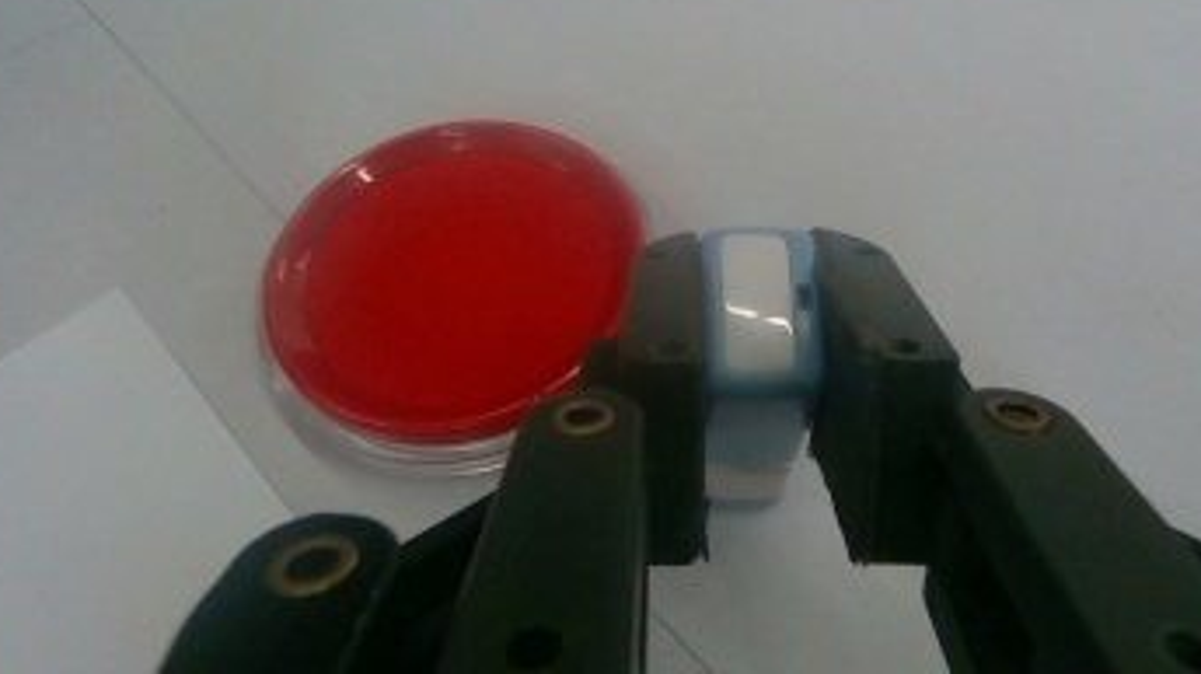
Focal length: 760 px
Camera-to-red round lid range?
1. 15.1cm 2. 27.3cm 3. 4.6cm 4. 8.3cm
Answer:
1
